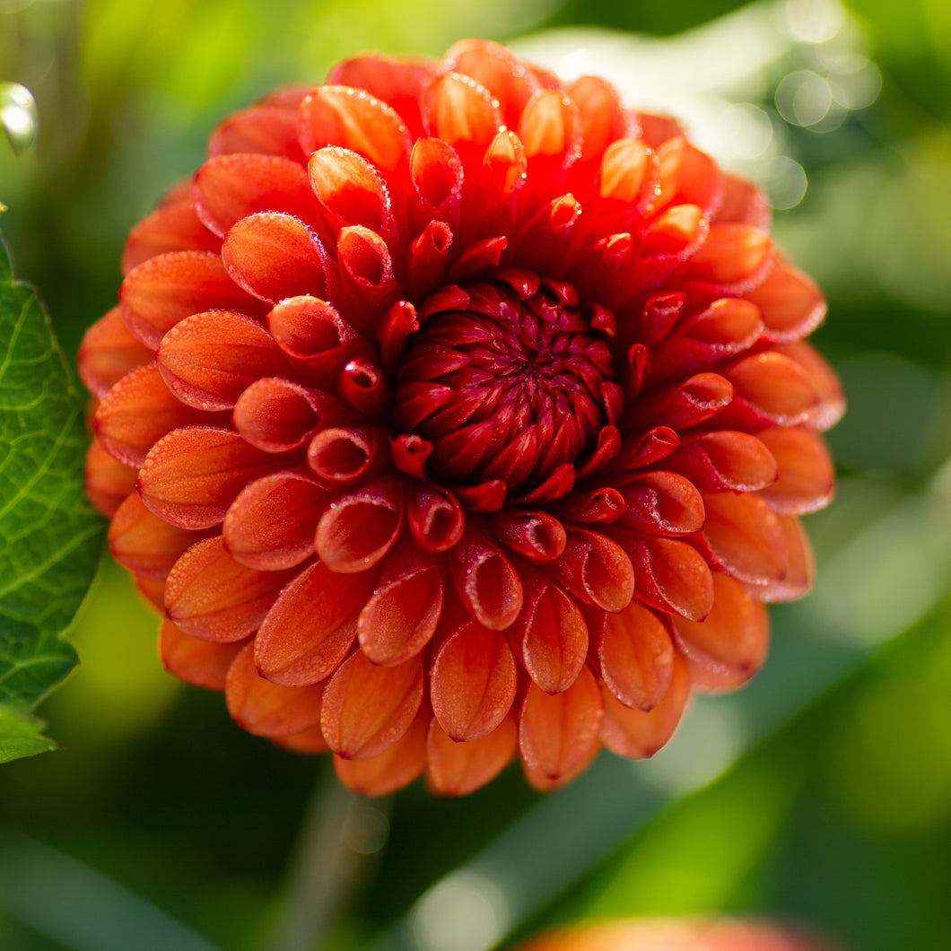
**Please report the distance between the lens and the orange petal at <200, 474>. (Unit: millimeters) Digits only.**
192

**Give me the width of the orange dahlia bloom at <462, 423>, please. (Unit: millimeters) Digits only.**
96

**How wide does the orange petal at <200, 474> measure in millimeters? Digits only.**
12

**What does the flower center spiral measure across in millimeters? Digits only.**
27

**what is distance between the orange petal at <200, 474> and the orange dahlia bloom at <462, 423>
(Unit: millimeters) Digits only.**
34

